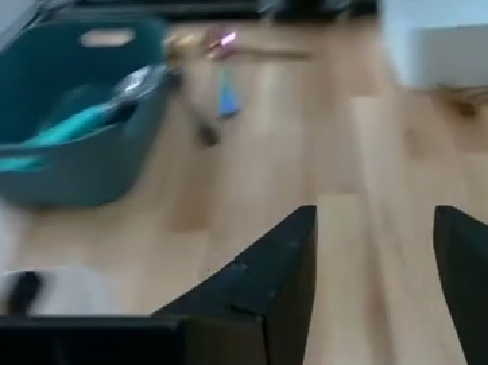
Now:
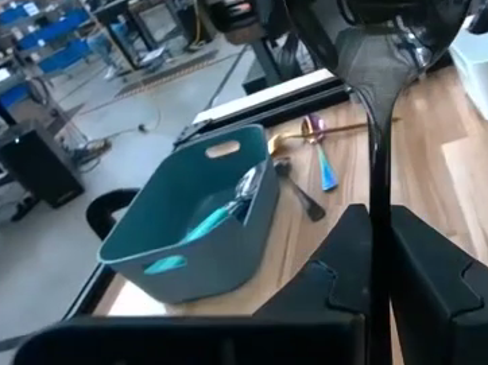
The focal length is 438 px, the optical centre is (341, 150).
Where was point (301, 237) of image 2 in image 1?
[187, 162]
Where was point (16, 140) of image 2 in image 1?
out of view
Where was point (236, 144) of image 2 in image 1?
[124, 38]
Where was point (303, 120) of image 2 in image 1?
[205, 29]
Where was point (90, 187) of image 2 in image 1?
out of view
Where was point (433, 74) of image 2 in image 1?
[355, 19]
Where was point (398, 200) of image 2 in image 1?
[302, 144]
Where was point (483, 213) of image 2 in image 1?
[384, 177]
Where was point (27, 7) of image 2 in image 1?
out of view
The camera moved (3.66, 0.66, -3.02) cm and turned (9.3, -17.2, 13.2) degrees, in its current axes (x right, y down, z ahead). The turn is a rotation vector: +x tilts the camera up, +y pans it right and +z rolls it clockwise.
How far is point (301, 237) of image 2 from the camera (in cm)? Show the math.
Same point in image 1: (187, 162)
Lens distortion: small
Without the rotation = (187, 162) rotated by (-9.3, 17.2, -13.2) degrees = (336, 251)
Disparity in x = 336 - 301 = 35 px
Pixels from centre = 336 - 341 = -5 px
Depth = (focal length * move right - pixels from centre * move ahead) / disparity = (438 * 3.66 - (-5) * (-3.02)) / 35 = (1603.08 - 15.1) / 35 = 1587.98 / 35 = 45.4 cm
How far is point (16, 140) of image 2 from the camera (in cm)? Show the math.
Same point in image 1: out of view, so can't triangulate
Depth by eye ~ 314.4 cm
